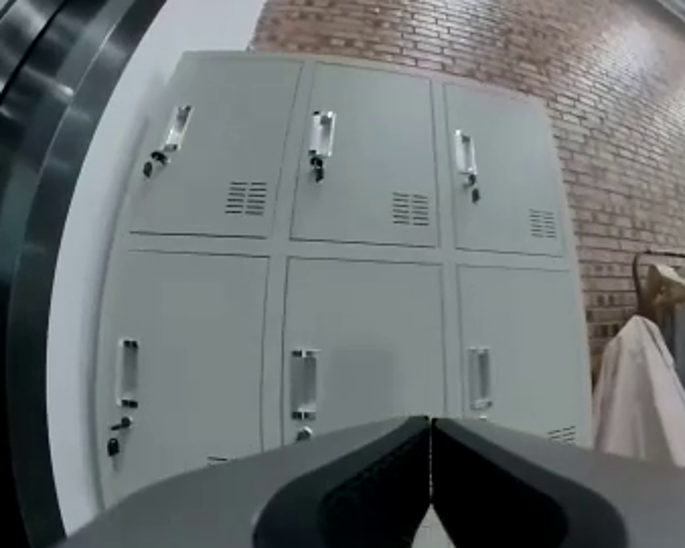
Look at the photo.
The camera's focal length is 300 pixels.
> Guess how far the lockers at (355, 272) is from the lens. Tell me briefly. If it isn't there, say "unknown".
It's roughly 487 mm from the lens.
